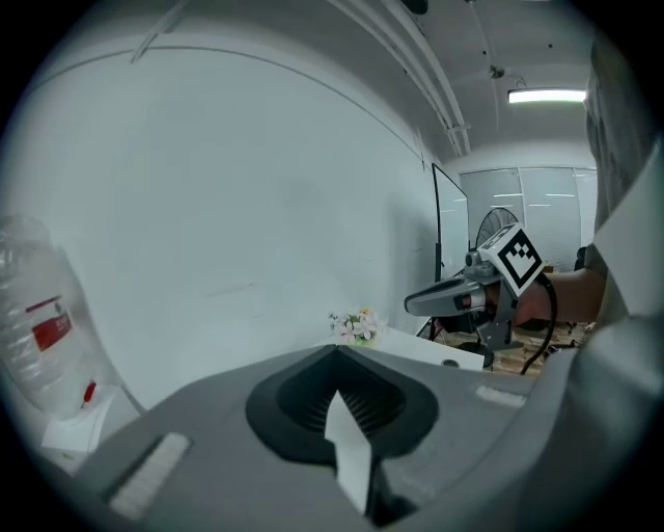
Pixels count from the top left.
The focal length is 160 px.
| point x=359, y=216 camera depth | 82.8 cm |
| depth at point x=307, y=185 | 61.5 cm |
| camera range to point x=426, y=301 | 18.7 cm |
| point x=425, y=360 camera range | 45.6 cm |
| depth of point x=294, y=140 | 54.7 cm |
